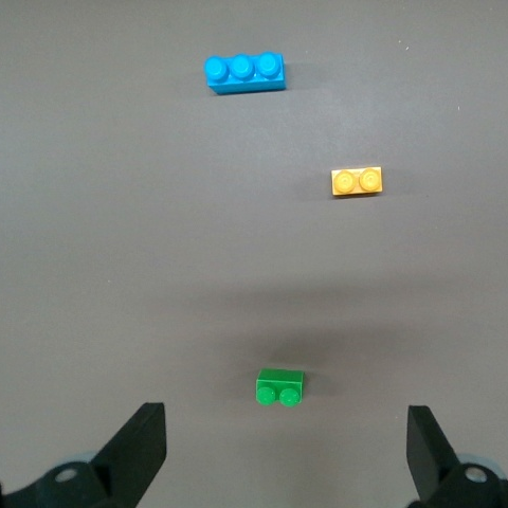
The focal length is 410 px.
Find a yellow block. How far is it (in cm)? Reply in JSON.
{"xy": [357, 182], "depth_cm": 51.9}
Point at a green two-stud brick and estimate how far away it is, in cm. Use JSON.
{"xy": [279, 388], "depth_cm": 57.0}
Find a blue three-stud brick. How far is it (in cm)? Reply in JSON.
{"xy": [246, 72], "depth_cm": 49.0}
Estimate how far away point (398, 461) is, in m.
0.620
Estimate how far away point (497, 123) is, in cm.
53.8
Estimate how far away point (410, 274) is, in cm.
57.4
